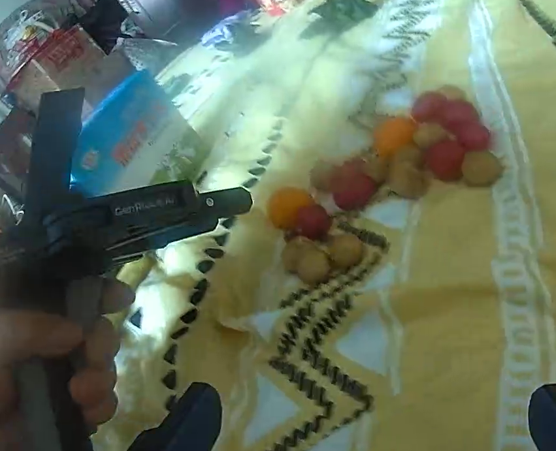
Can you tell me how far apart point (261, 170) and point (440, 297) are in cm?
25.2

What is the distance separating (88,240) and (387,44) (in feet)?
1.48

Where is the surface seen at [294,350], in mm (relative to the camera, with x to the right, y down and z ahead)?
(8, 72, 226)

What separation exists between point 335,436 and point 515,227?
146 millimetres

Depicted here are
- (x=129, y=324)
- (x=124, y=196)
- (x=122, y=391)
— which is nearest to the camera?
(x=124, y=196)

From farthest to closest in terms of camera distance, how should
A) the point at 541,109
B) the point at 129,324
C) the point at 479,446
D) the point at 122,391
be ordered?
the point at 129,324, the point at 122,391, the point at 541,109, the point at 479,446

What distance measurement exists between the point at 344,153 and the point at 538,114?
0.17m

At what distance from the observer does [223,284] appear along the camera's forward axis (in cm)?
30.8

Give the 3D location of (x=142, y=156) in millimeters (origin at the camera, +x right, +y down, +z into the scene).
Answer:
(-160, -82, 445)

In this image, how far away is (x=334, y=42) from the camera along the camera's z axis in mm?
569

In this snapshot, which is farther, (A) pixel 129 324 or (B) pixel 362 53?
(B) pixel 362 53

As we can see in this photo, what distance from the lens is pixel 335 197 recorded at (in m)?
0.30

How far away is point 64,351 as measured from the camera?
0.559 ft

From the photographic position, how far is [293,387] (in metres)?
0.21

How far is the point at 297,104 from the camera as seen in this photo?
46.1 cm

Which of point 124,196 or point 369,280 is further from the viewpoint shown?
point 369,280

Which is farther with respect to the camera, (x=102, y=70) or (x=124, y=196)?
(x=102, y=70)

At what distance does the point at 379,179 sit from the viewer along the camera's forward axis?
0.29 m

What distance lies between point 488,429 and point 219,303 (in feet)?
0.69

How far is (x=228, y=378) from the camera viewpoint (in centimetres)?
24.0

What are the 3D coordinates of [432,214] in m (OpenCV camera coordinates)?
(0.097, -0.009, 0.241)

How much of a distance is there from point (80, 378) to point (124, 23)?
2.48 m

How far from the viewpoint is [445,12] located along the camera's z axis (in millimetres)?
462
